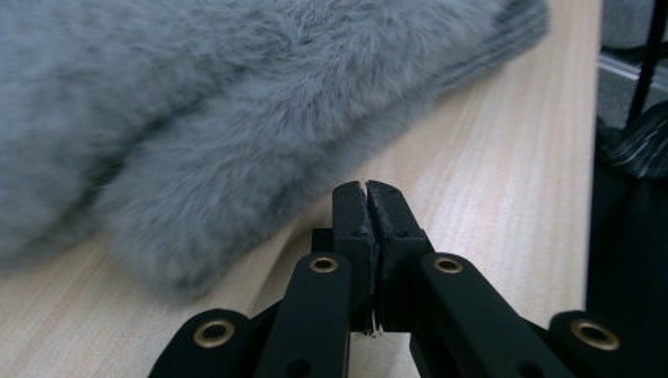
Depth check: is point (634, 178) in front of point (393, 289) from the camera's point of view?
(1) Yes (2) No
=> 2
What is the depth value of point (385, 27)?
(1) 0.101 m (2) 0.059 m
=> 1
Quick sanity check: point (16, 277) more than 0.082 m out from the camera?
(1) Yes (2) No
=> 1
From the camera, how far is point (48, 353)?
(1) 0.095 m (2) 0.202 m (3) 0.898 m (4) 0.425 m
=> 1
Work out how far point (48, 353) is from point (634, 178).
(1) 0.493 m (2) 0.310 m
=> 2
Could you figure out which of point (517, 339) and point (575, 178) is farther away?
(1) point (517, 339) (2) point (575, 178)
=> 2
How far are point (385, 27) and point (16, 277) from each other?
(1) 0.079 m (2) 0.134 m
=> 2
